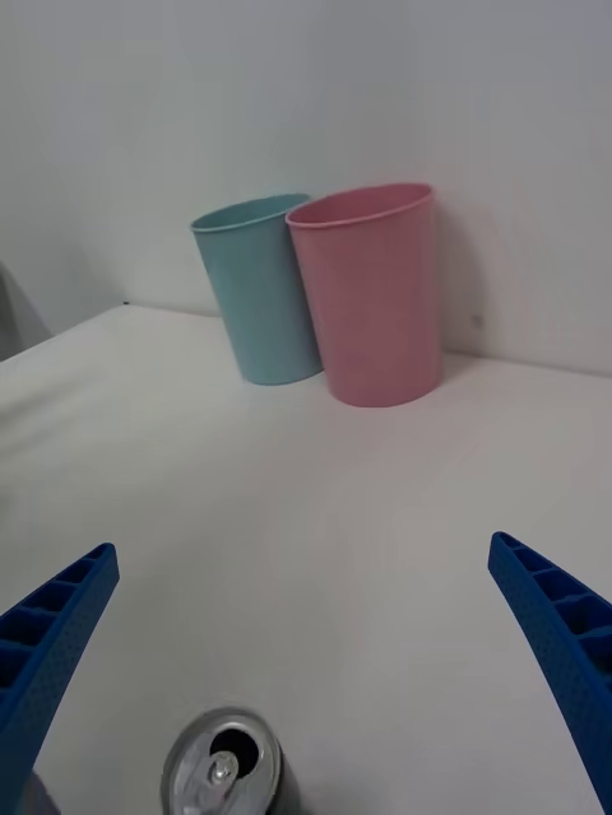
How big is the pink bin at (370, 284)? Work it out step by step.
Real size ≈ 27.0 cm
Edge pixels: (356, 190), (403, 402)
Size in the image = √((403 − 356)² + (402 − 190)²) = 217 px
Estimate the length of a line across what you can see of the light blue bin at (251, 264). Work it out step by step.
Real size ≈ 26.6 cm
Edge pixels: (249, 201), (263, 384)
Size in the image = √((263 − 249)² + (384 − 201)²) = 184 px
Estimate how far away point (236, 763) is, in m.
0.212
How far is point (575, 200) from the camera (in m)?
0.495
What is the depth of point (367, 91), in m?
0.569
